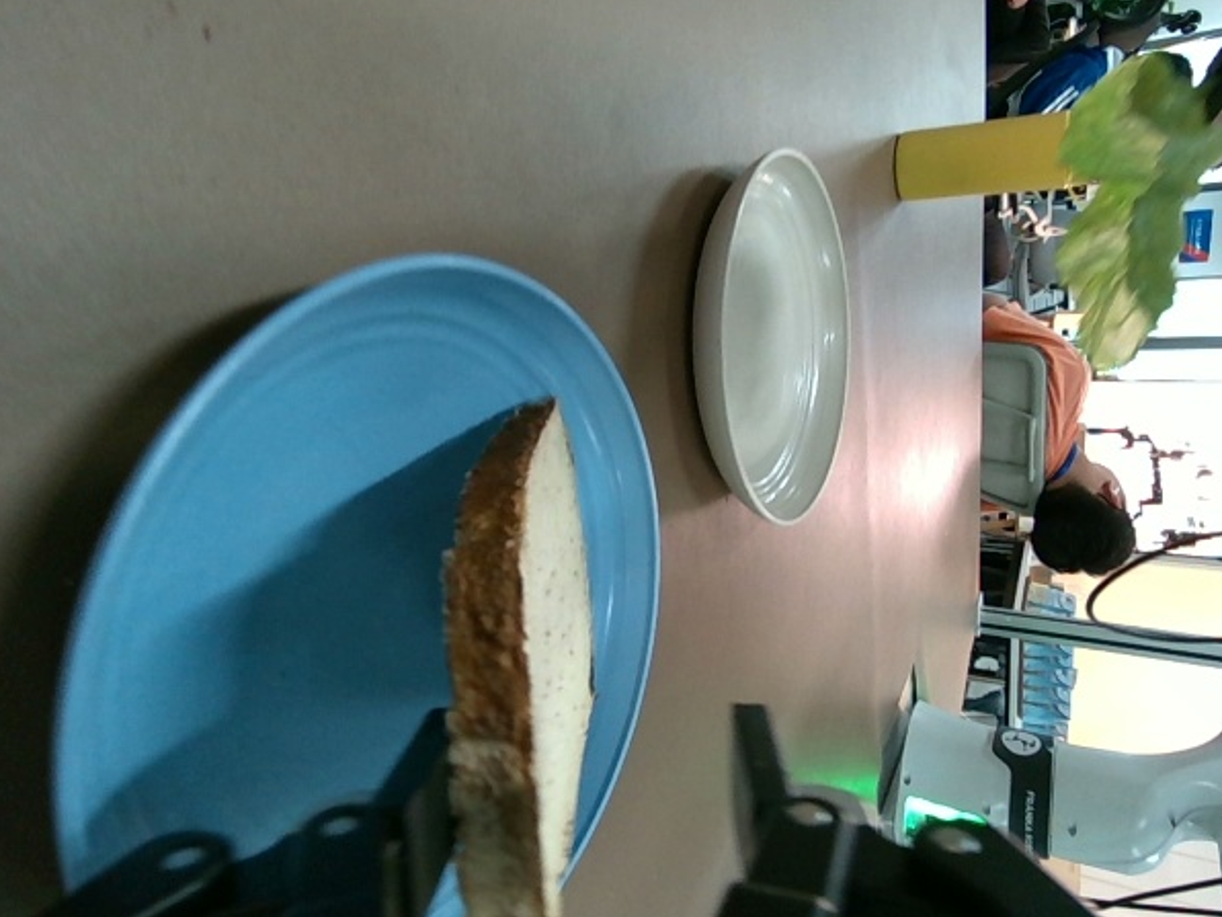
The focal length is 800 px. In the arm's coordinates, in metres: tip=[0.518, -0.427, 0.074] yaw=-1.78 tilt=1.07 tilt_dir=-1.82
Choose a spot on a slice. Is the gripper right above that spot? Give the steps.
Slice: at (513, 686)
Spot straight below the gripper: (344, 676)
Gap right in the picture ≈ -0.023 m (measured parallel to the ground, though from here the point appears right of the landing spot)
Gap up in the picture ≈ 0.022 m
Picture right, in the arm's axes = (cos(yaw), sin(yaw)) = (cos(-1.78), sin(-1.78)) = (-0.208, -0.978)
Picture up, in the arm's axes = (-sin(yaw), cos(yaw)) = (0.978, -0.208)
Move = gap right · picture right + gap up · picture up = -0.023 · (-0.208, -0.978) + 0.022 · (0.978, -0.208) = (0.026, 0.018) m
Goal = tip + move = (0.518, -0.427) + (0.026, 0.018) = (0.544, -0.409) m
Distance to move = √(0.026² + 0.018²) = 0.032 m
Lined up (within 0.02 m)? 0.032 ≥ 0.02, so no
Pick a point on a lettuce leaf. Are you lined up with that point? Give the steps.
Lettuce leaf: at (1130, 193)
Spot straight below the gripper: (344, 676)
Gap right in the picture ≈ 0.366 m
Gap up in the picture ≈ 0.158 m
Picture right, in the arm's axes = (cos(yaw), sin(yaw)) = (cos(-1.78), sin(-1.78)) = (-0.208, -0.978)
Picture up, in the arm's axes = (-sin(yaw), cos(yaw)) = (0.978, -0.208)
Move = gap right · picture right + gap up · picture up = 0.366 · (-0.208, -0.978) + 0.158 · (0.978, -0.208) = (0.078, -0.391) m
Goal = tip + move = (0.518, -0.427) + (0.078, -0.391) = (0.596, -0.818) m
Distance to move = √(0.078² + (-0.391)²) = 0.399 m
Lined up (within 0.02 m)? 0.399 ≥ 0.02, so no
